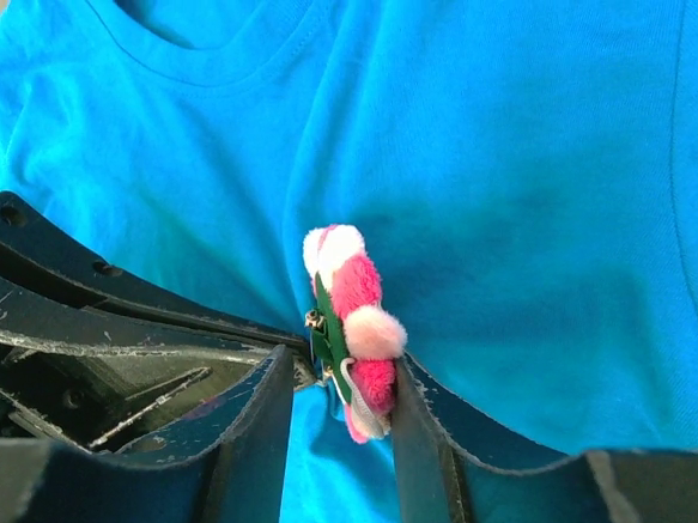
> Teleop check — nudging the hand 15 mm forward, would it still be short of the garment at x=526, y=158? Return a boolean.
true
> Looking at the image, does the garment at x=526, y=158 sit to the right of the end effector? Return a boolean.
true
